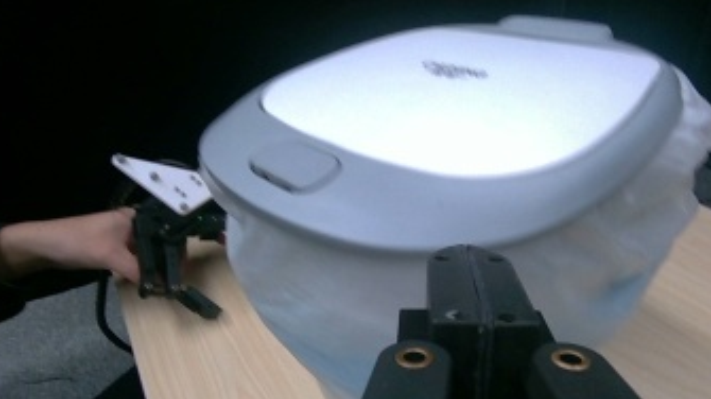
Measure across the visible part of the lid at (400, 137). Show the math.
True size ≈ 18.5 cm
Opposite edges: (202, 137), (663, 137)
Size in pixels = 663 − 202 = 461 px
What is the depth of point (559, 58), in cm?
22.4
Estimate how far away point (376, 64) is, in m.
0.240
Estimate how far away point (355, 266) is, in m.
0.150
